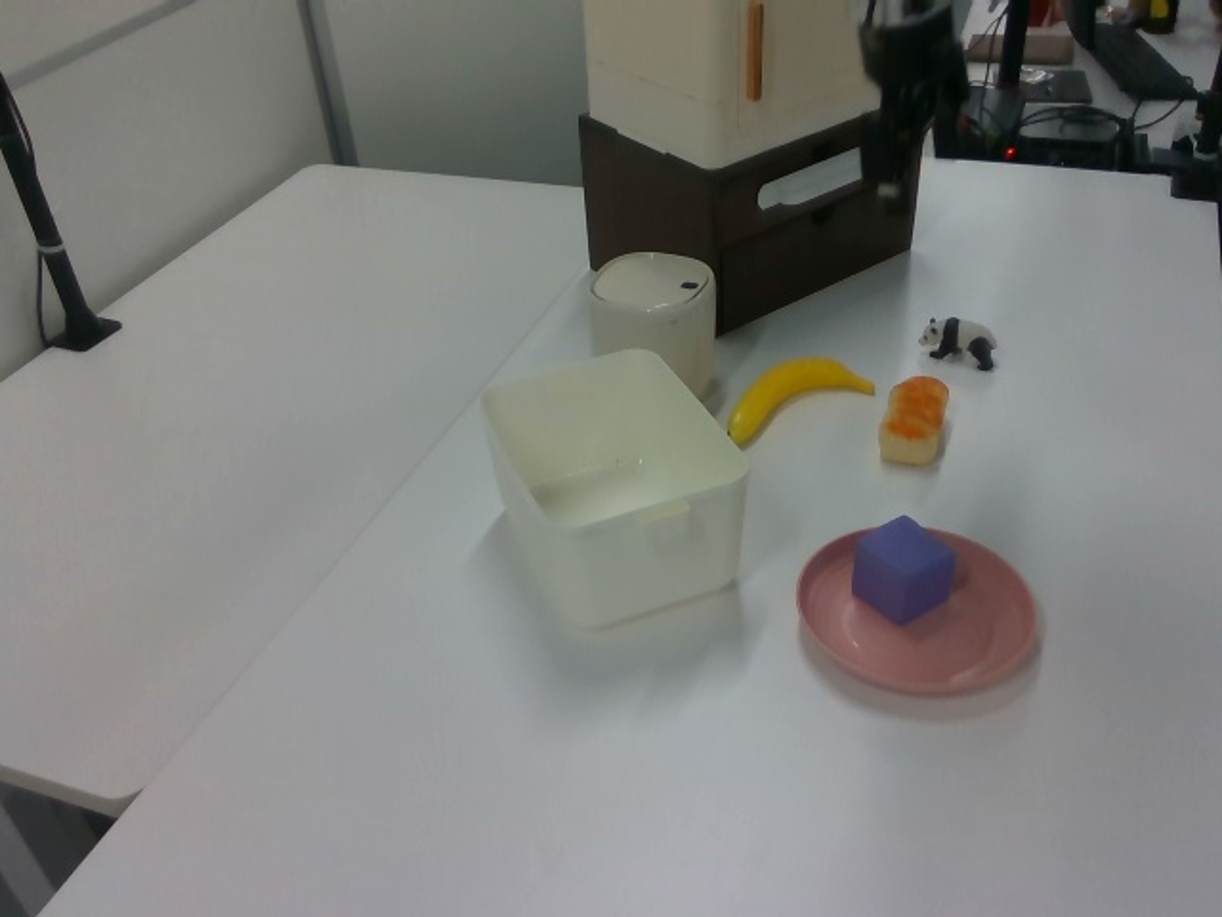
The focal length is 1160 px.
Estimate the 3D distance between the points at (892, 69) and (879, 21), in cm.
3.9
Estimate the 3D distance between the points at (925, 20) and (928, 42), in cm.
2.2
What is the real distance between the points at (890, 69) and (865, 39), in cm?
3.2
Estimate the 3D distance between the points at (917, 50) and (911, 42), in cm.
0.8
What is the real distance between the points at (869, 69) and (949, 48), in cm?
6.4
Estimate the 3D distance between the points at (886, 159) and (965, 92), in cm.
13.7
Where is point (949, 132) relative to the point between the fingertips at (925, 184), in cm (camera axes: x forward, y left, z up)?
-0.1, -2.2, 4.6
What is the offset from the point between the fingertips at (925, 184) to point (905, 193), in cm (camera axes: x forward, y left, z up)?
-4.4, 2.8, -1.8
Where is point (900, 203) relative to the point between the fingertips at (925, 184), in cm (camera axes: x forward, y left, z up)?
-3.9, 3.2, -2.6
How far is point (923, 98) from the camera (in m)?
0.964
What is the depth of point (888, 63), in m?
0.934
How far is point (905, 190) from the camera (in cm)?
99.3
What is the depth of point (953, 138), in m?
1.040
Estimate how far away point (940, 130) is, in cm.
104.4
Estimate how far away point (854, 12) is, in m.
0.923
